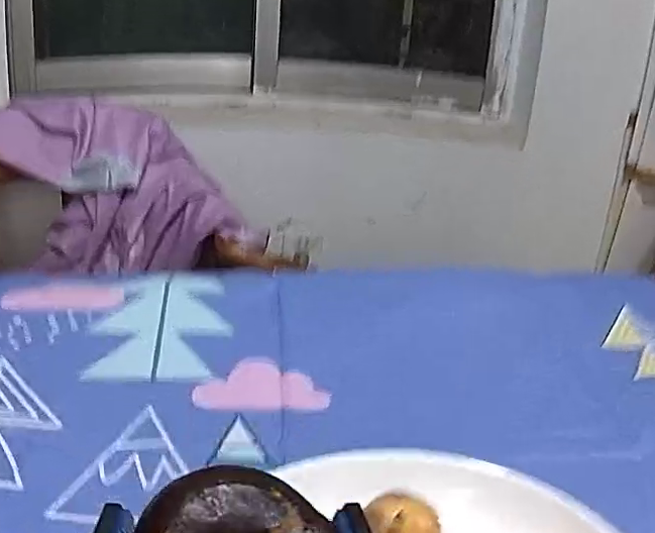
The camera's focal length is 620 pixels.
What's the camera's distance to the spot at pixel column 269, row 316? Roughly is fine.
~0.5 metres
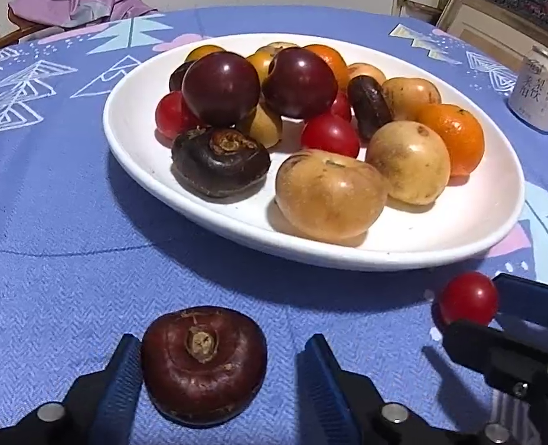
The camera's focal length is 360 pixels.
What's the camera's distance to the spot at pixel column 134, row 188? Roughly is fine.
~0.2 metres
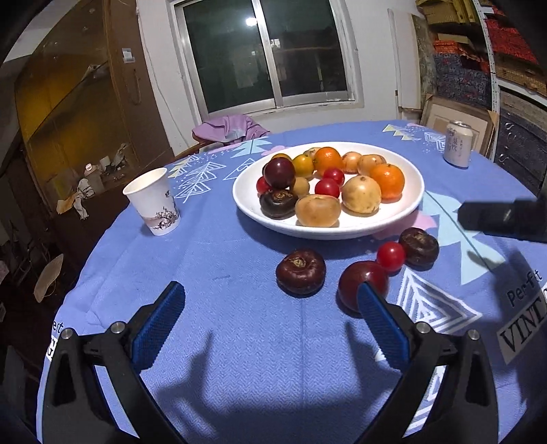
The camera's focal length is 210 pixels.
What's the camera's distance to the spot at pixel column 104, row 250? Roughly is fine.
~0.3 metres
